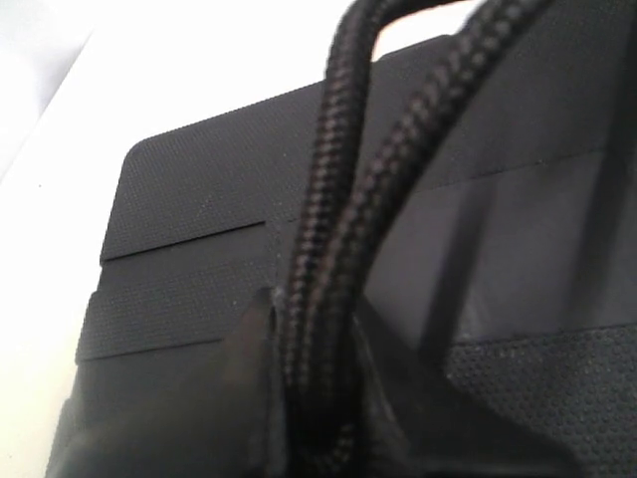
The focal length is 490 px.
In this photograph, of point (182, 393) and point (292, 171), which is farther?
point (292, 171)

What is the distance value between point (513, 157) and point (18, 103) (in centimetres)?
40.7

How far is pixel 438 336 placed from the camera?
11.0 cm

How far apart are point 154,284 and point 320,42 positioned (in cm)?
18.1

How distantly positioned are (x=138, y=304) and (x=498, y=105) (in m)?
0.120

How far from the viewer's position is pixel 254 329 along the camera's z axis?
9.3 centimetres

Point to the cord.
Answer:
[338, 199]

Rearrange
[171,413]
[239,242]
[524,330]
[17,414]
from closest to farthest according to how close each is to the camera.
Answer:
[171,413], [524,330], [239,242], [17,414]

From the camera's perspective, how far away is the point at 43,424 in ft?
0.813

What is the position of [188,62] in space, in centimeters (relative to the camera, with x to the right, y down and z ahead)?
(-8.8, -10.6, 33.7)

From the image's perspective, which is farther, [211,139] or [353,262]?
[211,139]

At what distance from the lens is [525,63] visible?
13.2cm

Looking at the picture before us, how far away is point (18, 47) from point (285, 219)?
1.195 ft

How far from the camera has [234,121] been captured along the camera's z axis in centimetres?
17.1

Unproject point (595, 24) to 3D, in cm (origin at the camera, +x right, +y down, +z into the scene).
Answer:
(7.2, -4.9, 12.7)

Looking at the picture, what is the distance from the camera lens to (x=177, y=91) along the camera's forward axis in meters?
0.327

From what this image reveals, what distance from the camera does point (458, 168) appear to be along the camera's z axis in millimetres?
126

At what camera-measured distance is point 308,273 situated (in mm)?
82
